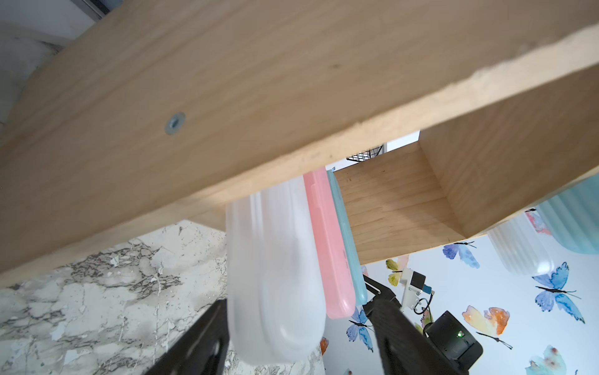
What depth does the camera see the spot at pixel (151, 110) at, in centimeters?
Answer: 10.0 centimeters
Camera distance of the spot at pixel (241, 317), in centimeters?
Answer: 7.4 centimeters
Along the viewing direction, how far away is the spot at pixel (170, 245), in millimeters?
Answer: 298 millimeters
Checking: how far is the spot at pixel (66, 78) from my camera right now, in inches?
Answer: 6.3 inches
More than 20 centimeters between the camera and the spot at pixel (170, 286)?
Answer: Yep
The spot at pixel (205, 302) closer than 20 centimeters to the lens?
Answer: Nope
